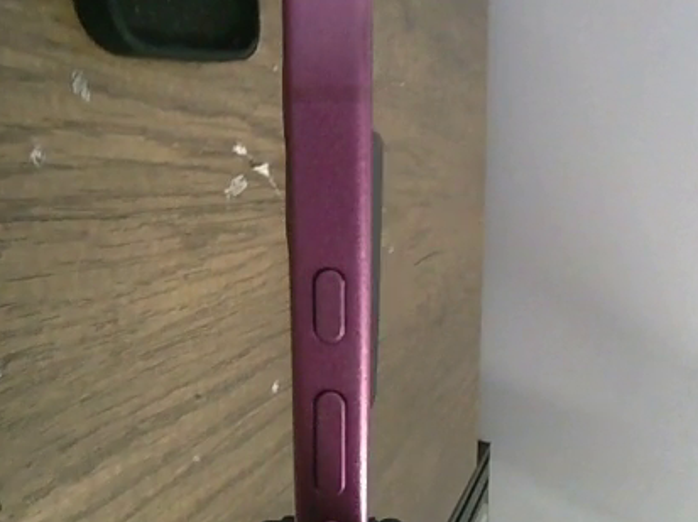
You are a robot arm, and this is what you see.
the point at <575, 396> camera distance	71.2 centimeters
the point at <142, 178> camera distance	19.3 centimeters
the point at <567, 423> camera distance	72.0 centimeters
the point at <440, 328> camera distance	52.5 centimeters
the point at <48, 391> camera distance	16.0 centimeters
